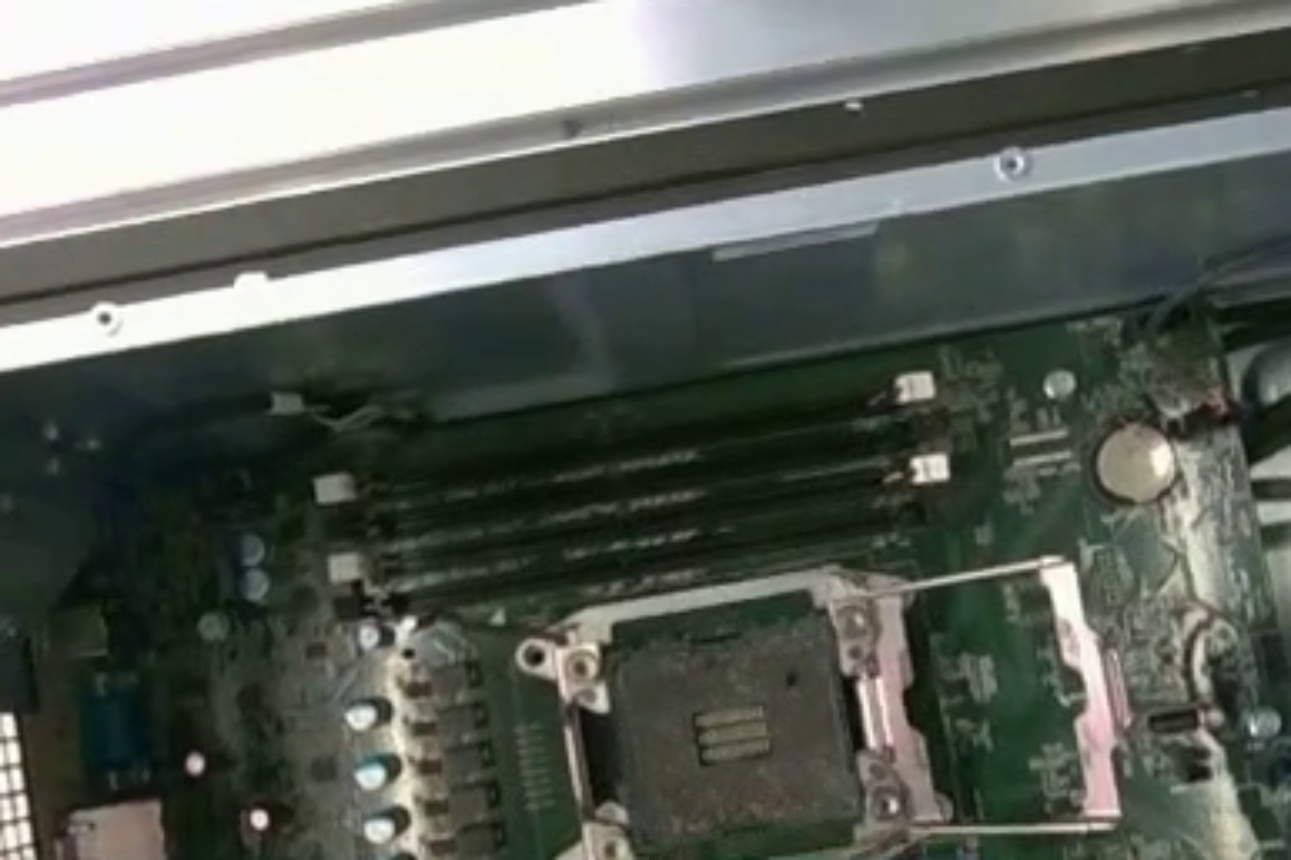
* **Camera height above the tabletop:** 36.0 cm
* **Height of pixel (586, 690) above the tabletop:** 2.1 cm
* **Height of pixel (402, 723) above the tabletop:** 2.0 cm
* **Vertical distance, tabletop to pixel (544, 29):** 0.0 cm
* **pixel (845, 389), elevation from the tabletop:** 1.6 cm
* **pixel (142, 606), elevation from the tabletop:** 2.0 cm
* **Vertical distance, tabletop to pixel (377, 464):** 2.1 cm
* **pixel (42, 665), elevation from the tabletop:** 4.7 cm
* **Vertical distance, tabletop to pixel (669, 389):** 1.7 cm
